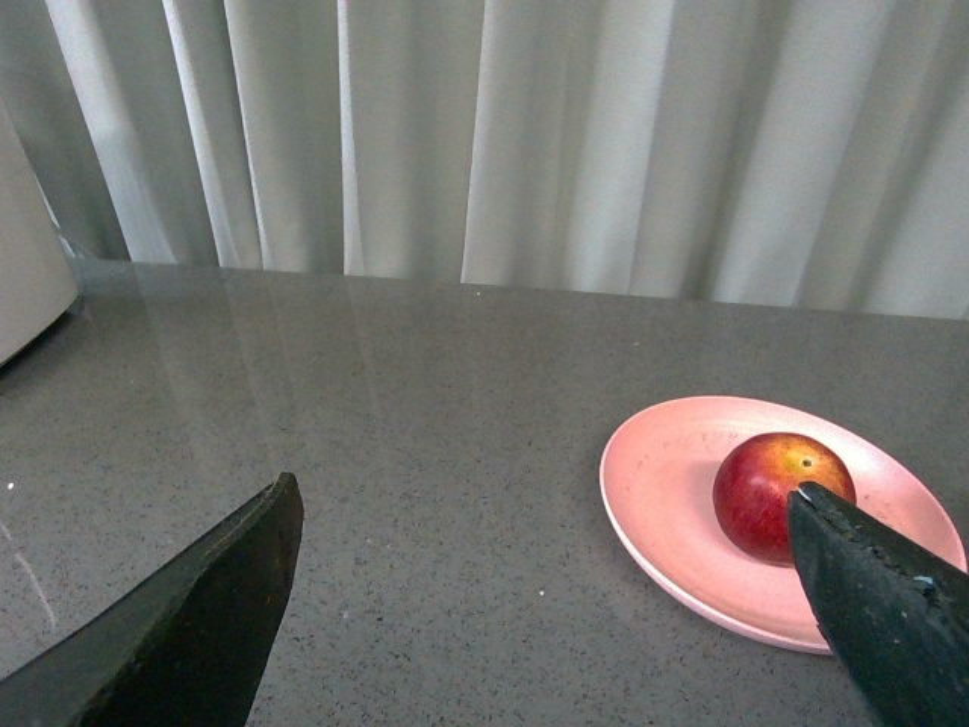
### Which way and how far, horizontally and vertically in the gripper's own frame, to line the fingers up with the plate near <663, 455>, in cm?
right 13.2 cm; down 22.2 cm

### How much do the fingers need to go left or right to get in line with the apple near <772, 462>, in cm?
right 16.7 cm

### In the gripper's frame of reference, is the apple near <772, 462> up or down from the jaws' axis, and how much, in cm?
down 16.0 cm

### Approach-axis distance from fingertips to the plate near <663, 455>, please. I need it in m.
around 0.298 m

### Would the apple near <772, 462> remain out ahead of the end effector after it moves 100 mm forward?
yes

